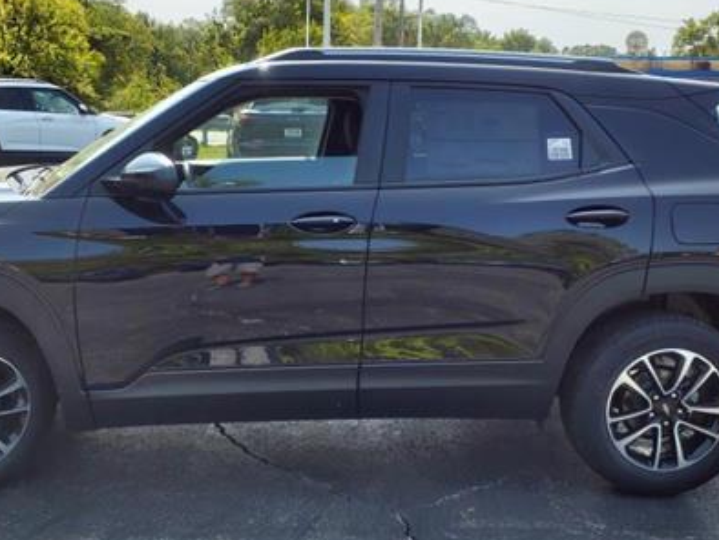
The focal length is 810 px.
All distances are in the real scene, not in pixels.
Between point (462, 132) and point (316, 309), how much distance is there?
94 centimetres

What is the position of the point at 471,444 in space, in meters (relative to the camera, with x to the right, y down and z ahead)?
(0.53, 0.82, 3.97)

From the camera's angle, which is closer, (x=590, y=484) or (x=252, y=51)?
(x=590, y=484)

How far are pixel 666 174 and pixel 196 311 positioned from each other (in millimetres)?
1970

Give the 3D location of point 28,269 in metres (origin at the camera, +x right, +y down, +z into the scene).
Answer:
(-1.25, 0.00, 3.00)

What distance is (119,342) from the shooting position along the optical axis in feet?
10.1

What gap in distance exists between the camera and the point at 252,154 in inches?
130

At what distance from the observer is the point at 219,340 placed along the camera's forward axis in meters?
3.12

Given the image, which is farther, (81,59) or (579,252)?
(81,59)

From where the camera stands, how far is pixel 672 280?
3.36 m

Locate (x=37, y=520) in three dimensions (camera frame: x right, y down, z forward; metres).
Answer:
(-1.23, 0.96, 3.10)

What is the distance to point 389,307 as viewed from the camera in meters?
3.21

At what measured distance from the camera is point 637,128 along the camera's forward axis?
342 centimetres

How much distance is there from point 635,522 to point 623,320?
79 centimetres

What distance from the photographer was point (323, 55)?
3.39 meters

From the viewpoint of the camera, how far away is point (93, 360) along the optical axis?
10.2 feet

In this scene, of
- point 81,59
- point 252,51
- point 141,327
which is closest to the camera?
point 141,327

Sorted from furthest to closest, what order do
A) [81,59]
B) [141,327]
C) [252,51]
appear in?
[252,51] > [81,59] > [141,327]

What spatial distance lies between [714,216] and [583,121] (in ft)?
2.10

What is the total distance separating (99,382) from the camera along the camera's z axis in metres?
3.13

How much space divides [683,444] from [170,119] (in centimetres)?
247

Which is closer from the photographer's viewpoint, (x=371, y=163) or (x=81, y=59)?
(x=371, y=163)

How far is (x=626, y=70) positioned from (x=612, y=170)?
57 centimetres
